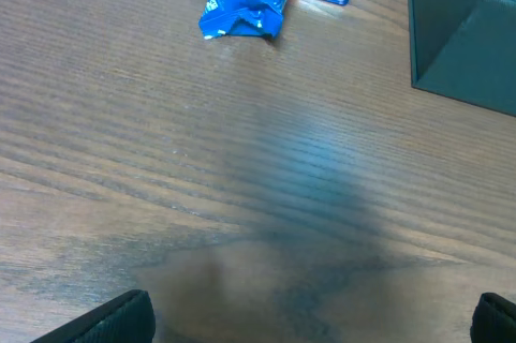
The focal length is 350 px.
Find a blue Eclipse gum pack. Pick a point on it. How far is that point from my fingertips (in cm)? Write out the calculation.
Where the fingertips would meet: pixel (306, 310), depth ≈ 9.5 cm
Blue Eclipse gum pack: pixel (239, 14), depth ≈ 22.8 cm
Forward = object depth − fingertip depth = 22.8 − 9.5 = 13.3 cm
Right of the fingertips ≈ -4.5 cm
Down from the fingertips ≈ -14.8 cm
Straight-line distance = √(forward² + right² + down²) = √(13.3² + (-4.5)² + (-14.8)²) = 20.4 cm
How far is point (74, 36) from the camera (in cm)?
20.5
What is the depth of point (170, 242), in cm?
17.0
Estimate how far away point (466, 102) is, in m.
0.264
